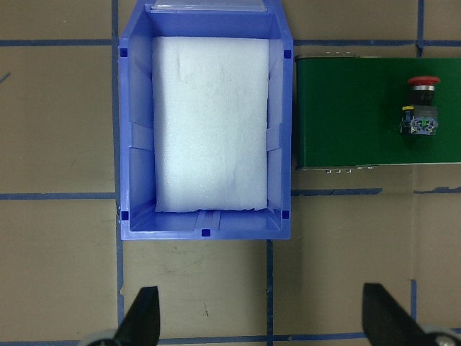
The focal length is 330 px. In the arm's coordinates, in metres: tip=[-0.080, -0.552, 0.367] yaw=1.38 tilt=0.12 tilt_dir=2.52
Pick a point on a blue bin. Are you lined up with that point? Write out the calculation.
Blue bin: pixel (140, 220)
Going straight down, the gripper lands at: (232, 214)
Offset right in the image: about -0.119 m
Offset up in the image: about 0.001 m
Image right, in the arm's axes = (cos(yaw), sin(yaw)) = (cos(1.38), sin(1.38)) = (0.190, 0.982)
Image up, in the arm's axes = (-sin(yaw), cos(yaw)) = (-0.982, 0.190)
Move = offset right * image right + offset up * image up = -0.119 * (0.190, 0.982) + 0.001 * (-0.982, 0.190) = (-0.024, -0.117) m
Goal = tip + move = (-0.080, -0.552) + (-0.024, -0.117) = (-0.104, -0.669) m
Length of the move = sqrt((-0.024)^2 + (-0.117)^2) = 0.119 m
Lined up (within 0.02 m)? 0.119 >= 0.02, so no
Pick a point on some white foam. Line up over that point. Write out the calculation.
White foam: pixel (210, 79)
Going straight down, the gripper lands at: (232, 214)
Offset right in the image: about -0.026 m
Offset up in the image: about 0.199 m
Image right, in the arm's axes = (cos(yaw), sin(yaw)) = (cos(1.38), sin(1.38)) = (0.190, 0.982)
Image up, in the arm's axes = (-sin(yaw), cos(yaw)) = (-0.982, 0.190)
Move = offset right * image right + offset up * image up = -0.026 * (0.190, 0.982) + 0.199 * (-0.982, 0.190) = (-0.200, 0.012) m
Goal = tip + move = (-0.080, -0.552) + (-0.200, 0.012) = (-0.280, -0.540) m
Length of the move = sqrt((-0.200)^2 + 0.012^2) = 0.200 m
Lined up to begin with (within 0.02 m)? 0.200 >= 0.02, so no
